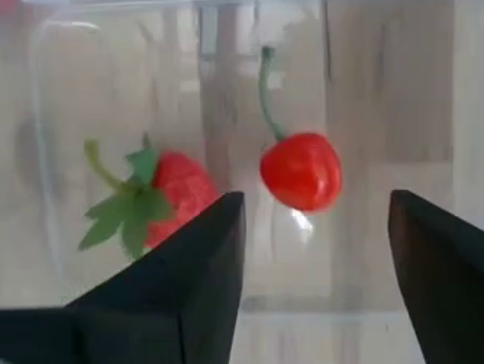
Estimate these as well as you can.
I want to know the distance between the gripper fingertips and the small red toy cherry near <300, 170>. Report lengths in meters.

0.049

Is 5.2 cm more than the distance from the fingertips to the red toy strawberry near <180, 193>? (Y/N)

N.

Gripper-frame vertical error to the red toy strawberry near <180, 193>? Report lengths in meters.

down by 0.024

